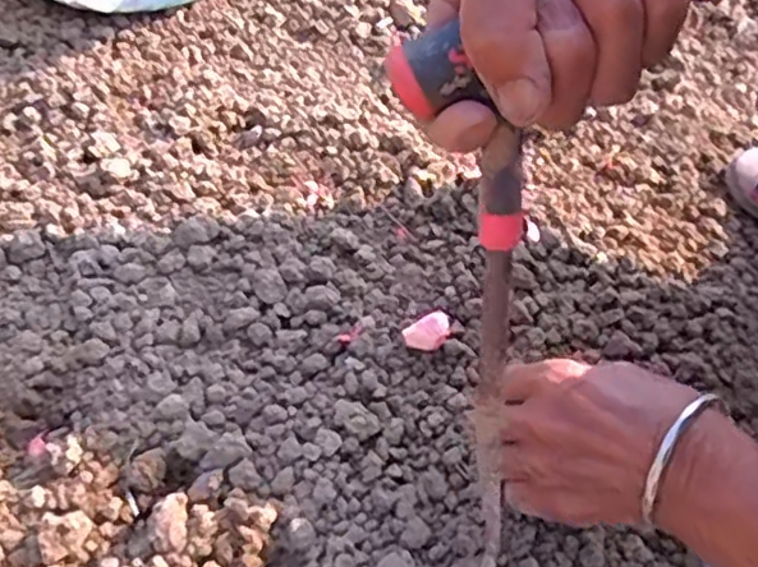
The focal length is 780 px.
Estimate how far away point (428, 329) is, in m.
0.493
